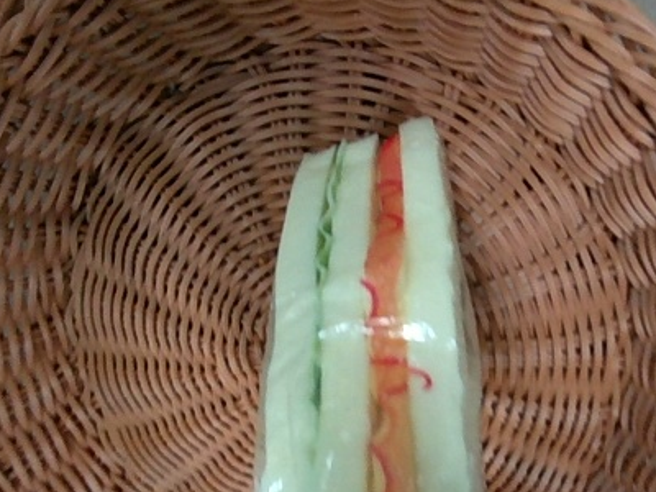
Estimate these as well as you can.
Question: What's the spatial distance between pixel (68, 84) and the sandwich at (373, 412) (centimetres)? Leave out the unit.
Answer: 15.0

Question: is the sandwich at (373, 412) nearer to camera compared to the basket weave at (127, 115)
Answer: Yes

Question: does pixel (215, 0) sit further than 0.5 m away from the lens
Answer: No

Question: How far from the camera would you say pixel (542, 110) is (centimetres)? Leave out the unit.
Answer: 19.7

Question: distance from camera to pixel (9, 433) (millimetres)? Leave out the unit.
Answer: 251

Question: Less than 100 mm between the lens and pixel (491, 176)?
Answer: No

